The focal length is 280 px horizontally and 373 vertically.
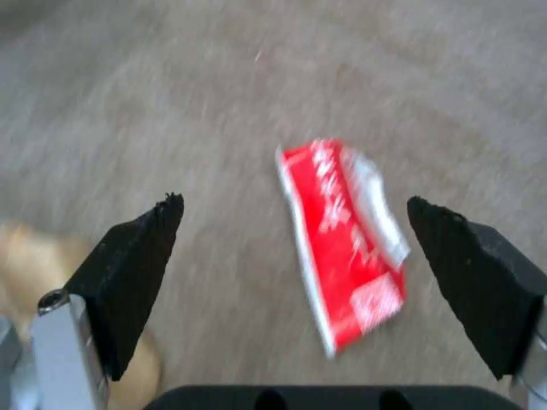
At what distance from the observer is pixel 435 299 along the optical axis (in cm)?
26.1

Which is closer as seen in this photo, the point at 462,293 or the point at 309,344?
the point at 462,293

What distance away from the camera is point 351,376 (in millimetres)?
232

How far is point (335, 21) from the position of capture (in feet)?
1.440

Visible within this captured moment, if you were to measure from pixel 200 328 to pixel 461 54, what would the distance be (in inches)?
18.06

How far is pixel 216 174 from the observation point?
313mm

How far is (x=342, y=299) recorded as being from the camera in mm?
242

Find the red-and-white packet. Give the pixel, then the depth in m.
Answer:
[342, 239], 0.267 m

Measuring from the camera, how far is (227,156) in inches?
12.76

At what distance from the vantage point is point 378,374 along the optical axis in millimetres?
233

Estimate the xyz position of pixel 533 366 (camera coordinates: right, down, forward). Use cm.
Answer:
(6.4, 3.0, 6.9)

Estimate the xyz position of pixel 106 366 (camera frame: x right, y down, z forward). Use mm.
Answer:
(-45, 32, 74)

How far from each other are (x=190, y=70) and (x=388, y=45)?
0.293 m

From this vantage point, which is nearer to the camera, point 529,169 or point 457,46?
point 529,169

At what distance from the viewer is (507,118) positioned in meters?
0.360

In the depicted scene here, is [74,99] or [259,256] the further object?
[74,99]

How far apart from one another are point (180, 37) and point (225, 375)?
36.1 cm

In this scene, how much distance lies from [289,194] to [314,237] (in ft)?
0.138
